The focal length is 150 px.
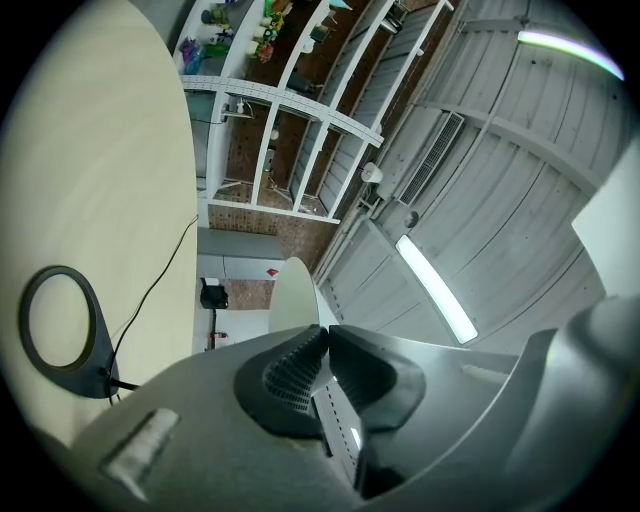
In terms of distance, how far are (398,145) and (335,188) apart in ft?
3.60

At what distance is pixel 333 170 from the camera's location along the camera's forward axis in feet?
5.58

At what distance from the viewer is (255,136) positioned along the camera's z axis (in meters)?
1.35

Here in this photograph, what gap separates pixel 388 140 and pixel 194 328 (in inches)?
171.08

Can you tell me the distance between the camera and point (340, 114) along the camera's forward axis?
36.38 inches

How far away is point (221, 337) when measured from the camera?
3.18 metres

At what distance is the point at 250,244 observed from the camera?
6.576 ft

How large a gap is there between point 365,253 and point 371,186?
110.4 centimetres

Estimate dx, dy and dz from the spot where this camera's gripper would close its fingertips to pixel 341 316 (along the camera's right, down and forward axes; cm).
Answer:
(41.1, 126.3, 284.4)

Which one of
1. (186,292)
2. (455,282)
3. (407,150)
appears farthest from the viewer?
(407,150)

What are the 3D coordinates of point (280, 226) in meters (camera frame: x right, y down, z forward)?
(-0.643, -0.418, 2.318)

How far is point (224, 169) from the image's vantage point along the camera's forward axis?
4.515 feet

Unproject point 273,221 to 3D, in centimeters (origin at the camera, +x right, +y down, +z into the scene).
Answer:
(-72.8, -48.1, 221.8)

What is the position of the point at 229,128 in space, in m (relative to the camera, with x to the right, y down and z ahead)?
(-0.907, -1.235, 1.100)

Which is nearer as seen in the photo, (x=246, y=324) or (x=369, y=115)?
(x=369, y=115)

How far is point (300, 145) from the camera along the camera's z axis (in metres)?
1.52

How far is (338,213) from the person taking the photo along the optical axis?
8.121 feet

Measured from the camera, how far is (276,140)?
144.6 centimetres

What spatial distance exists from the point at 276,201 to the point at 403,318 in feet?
7.69

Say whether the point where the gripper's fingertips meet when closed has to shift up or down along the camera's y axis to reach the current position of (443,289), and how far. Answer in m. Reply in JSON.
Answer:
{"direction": "down", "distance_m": 0.264}

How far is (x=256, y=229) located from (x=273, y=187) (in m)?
0.76

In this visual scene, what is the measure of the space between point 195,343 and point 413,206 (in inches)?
163.83

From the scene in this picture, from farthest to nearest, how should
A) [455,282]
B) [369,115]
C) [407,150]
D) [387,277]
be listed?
[387,277] > [407,150] > [455,282] > [369,115]

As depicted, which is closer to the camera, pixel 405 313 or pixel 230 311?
pixel 405 313

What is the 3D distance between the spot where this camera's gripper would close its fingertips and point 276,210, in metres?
1.44

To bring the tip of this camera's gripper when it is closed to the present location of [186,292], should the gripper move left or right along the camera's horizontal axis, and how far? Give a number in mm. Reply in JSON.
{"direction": "left", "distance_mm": 583}
